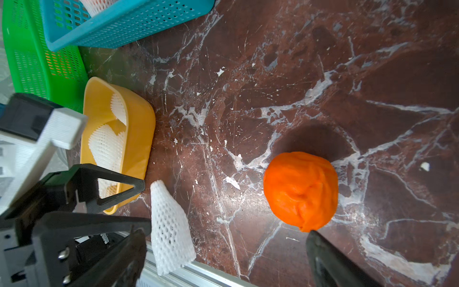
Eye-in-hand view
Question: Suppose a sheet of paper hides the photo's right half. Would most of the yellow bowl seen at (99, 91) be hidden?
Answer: No.

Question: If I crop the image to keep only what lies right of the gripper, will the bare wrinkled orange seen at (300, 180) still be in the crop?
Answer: Yes.

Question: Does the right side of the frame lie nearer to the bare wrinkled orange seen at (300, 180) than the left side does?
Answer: Yes.

